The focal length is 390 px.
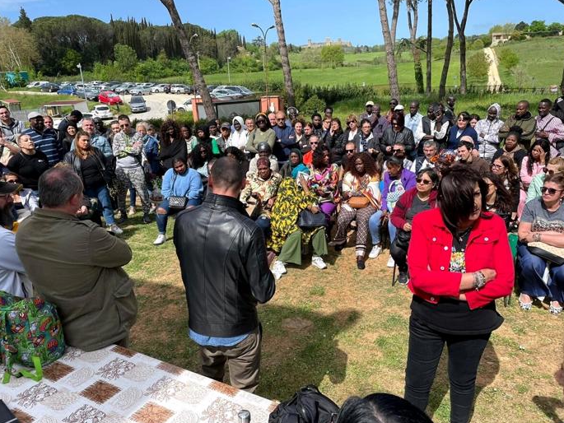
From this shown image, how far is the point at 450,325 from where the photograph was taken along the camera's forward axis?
7.23 feet

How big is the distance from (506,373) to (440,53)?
252 ft

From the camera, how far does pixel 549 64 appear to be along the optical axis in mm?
47922

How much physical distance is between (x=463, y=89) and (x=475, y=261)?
26.2 meters

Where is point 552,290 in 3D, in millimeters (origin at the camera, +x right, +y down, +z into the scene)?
(2966, 870, 4244)

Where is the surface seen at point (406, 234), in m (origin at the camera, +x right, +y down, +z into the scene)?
(1.46, 0.28, 4.54)

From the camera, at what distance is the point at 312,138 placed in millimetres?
6921

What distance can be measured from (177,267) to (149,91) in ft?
165

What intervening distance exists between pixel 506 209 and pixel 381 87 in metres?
29.0

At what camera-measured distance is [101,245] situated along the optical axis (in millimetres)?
2220

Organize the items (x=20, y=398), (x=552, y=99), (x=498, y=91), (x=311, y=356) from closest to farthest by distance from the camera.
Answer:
(x=20, y=398)
(x=311, y=356)
(x=552, y=99)
(x=498, y=91)

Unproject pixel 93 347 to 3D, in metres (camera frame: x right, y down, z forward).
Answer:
(-1.13, 0.82, 2.30)

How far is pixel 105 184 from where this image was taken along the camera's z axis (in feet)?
21.6

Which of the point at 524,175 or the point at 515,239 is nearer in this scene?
the point at 515,239

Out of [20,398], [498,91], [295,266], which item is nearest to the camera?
[20,398]

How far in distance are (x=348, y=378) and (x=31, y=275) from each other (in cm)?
258

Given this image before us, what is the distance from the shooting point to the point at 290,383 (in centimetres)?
334

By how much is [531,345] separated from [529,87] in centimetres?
3696

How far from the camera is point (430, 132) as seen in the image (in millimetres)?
8186

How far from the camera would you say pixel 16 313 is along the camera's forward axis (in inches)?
78.9

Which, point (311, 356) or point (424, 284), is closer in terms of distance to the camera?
point (424, 284)

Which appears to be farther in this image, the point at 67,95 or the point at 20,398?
the point at 67,95

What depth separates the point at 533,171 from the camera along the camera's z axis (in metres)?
5.70
